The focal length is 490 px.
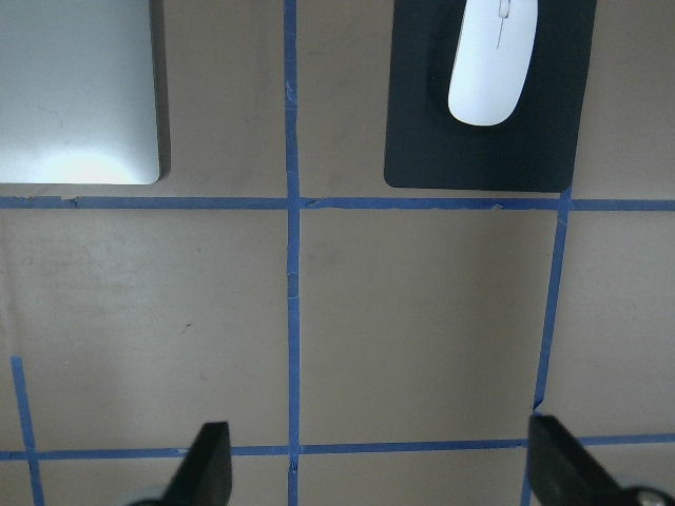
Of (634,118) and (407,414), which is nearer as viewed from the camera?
(634,118)

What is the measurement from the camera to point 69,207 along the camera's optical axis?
0.407 meters

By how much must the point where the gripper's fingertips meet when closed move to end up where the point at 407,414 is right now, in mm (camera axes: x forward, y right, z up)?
(315, 54, -99)

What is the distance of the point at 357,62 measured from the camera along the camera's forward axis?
0.392 metres

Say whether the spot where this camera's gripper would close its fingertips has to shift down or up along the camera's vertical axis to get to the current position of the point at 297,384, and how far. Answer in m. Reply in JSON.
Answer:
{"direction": "down", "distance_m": 0.065}

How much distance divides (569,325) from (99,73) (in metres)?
0.460

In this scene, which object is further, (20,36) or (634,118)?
(634,118)

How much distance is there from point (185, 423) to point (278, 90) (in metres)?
0.315

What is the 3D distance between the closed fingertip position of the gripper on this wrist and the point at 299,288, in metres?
0.282

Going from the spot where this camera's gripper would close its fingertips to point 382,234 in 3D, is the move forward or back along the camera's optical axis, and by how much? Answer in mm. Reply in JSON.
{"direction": "forward", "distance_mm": 269}

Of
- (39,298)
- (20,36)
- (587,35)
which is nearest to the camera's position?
(20,36)

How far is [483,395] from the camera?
1.559 ft

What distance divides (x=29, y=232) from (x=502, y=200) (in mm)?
404

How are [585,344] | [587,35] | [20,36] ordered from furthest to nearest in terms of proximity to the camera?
[585,344], [587,35], [20,36]

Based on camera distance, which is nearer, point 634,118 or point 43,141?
point 43,141

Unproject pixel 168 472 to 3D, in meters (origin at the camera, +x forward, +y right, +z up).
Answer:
(0.476, -0.167, -0.214)

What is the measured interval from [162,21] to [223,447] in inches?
13.74

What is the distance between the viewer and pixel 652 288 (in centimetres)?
45.8

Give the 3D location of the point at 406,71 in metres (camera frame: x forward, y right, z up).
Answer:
(0.396, 0.054, 0.147)

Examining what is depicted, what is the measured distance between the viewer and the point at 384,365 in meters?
0.461

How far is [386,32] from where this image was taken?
0.388 m

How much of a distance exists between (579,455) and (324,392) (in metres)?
0.362

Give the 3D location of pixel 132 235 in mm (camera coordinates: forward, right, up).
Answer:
(416, -176, 15)

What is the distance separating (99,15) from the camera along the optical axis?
36.8cm

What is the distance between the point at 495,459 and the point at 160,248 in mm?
382

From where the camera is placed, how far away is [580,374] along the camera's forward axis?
476 mm

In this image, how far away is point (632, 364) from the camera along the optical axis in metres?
0.477
